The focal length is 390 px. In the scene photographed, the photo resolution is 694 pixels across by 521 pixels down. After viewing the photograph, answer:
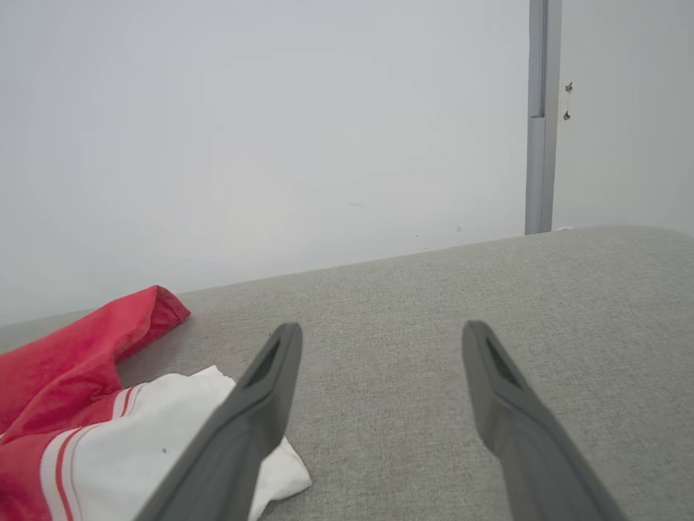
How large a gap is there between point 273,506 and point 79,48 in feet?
1.760

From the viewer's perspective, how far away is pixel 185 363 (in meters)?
0.312

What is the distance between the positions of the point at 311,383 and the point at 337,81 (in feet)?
1.252

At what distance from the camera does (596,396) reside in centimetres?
21.4

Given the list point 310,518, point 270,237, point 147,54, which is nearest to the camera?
point 310,518

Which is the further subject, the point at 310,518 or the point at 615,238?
the point at 615,238

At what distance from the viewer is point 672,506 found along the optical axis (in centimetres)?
15.9

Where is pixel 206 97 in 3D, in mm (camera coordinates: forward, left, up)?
(498, 173, 202)

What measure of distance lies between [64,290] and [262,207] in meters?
0.336

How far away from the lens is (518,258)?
36.5cm

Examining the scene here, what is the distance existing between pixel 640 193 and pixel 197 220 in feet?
2.320

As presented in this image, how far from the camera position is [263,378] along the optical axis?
0.275 ft

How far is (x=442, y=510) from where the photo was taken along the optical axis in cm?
18.0

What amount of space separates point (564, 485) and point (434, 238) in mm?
544

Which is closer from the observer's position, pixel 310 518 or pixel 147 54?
pixel 310 518

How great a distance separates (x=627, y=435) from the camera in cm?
19.1

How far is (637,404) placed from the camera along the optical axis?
20.5 cm

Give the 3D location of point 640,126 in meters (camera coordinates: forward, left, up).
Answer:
(0.576, -0.457, 0.209)

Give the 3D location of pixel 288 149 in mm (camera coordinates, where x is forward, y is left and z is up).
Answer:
(529, 77, 147)

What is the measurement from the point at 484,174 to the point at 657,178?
328 mm

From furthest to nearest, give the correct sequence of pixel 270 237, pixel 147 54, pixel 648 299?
pixel 270 237 > pixel 147 54 > pixel 648 299

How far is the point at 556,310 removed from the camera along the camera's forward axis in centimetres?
28.8

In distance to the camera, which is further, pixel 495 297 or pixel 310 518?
pixel 495 297
